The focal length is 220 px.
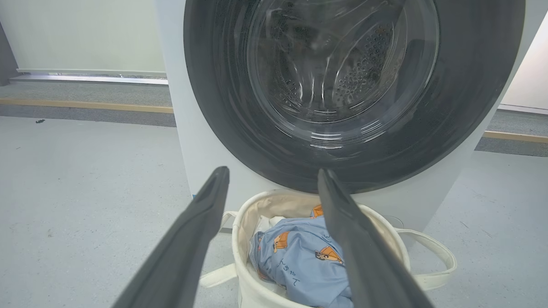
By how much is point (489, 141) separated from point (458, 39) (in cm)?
102.6

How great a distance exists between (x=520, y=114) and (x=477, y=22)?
1.413 meters

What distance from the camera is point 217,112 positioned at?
368 millimetres

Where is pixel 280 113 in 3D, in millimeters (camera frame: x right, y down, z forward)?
(11, -76, 410)

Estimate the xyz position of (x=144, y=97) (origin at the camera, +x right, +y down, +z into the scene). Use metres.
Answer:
(-0.645, -0.283, 1.100)

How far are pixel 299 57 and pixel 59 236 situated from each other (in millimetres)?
730

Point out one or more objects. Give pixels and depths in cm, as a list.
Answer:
- washing machine door (207, 82): 34.7 cm
- low ledge (80, 93): 110.8 cm

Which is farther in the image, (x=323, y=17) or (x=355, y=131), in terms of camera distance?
(x=355, y=131)

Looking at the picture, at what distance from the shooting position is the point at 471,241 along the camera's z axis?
0.589 metres

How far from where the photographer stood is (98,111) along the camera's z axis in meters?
1.058

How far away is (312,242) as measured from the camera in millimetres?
364

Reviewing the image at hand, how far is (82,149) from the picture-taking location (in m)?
0.887

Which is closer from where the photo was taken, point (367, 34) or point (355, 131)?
point (367, 34)

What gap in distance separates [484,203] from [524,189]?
234 mm

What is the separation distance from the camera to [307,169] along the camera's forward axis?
1.329 feet

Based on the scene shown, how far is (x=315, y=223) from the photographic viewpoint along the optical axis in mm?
397

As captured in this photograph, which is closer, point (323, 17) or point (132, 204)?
point (323, 17)

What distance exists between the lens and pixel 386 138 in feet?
1.211
